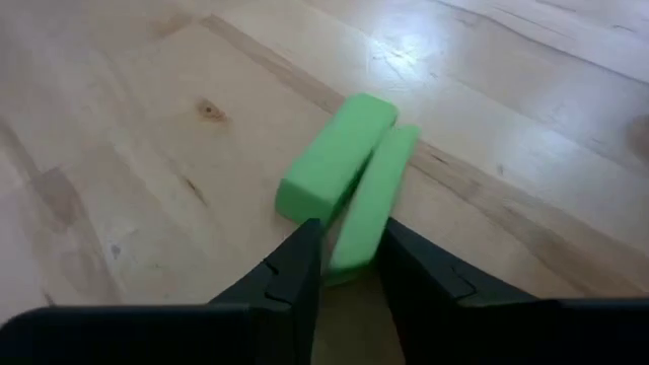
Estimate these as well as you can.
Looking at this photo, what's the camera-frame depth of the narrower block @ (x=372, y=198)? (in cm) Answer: About 9.2 centimeters from the camera.
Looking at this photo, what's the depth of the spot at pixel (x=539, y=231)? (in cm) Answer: About 10.1 centimeters from the camera.
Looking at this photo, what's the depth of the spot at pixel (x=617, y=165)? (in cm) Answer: About 11.3 centimeters from the camera.
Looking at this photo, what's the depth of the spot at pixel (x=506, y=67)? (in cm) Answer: About 14.5 centimeters from the camera.
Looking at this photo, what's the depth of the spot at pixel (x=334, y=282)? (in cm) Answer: About 8.7 centimeters from the camera.
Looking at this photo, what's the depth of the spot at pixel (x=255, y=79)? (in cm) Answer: About 14.9 centimeters from the camera.
